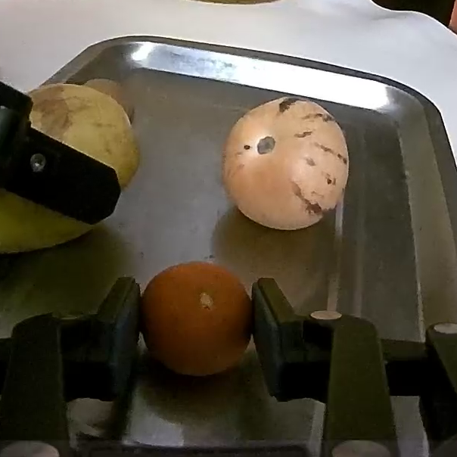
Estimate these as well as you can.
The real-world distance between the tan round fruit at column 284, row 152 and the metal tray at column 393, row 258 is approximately six centimetres.
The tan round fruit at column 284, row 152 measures five centimetres across.
